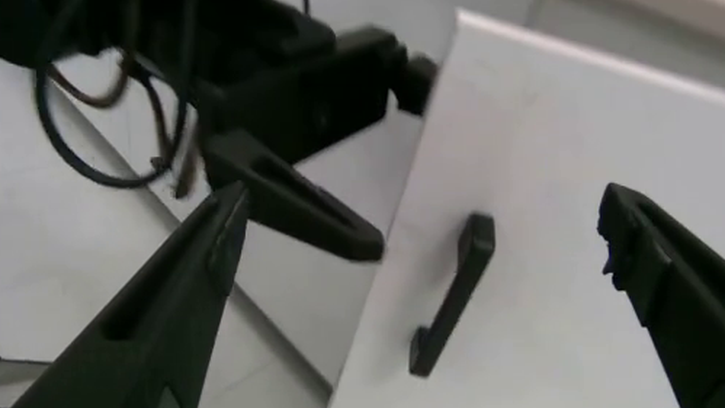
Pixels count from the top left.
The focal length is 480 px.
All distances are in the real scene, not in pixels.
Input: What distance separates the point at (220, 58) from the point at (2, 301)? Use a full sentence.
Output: The segment joining the point at (220, 58) and the point at (2, 301) has a length of 94.1 cm.
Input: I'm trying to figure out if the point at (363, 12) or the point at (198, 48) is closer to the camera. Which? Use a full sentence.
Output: Of the point at (363, 12) and the point at (198, 48), the lower depth value goes to the point at (198, 48).
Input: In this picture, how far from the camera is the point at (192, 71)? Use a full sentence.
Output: The distance from the camera to the point at (192, 71) is 20.1 cm.
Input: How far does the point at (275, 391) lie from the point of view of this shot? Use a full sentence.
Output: The camera is separated from the point at (275, 391) by 84.1 cm.
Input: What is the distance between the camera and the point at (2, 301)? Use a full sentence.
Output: The distance from the camera to the point at (2, 301) is 89.4 cm.
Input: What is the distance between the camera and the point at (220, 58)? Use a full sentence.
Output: From the viewpoint of this photo, the point at (220, 58) is 20.1 cm away.
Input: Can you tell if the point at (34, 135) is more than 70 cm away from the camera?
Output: Yes
